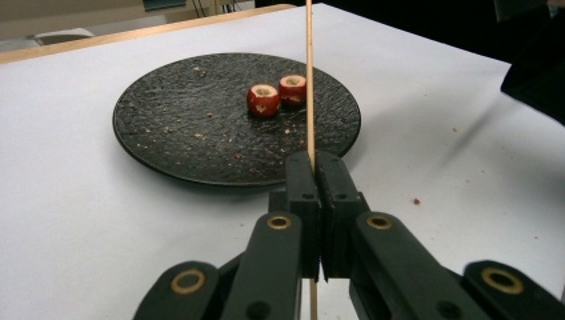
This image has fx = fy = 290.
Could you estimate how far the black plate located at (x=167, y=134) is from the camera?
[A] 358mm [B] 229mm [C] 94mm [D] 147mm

[B]

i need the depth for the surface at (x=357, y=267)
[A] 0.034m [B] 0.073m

[B]

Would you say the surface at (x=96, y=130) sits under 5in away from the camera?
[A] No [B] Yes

[A]

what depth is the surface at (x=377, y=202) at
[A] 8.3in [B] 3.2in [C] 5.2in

[A]

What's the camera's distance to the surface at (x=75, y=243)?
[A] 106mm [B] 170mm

[B]

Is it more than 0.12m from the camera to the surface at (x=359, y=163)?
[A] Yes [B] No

[A]

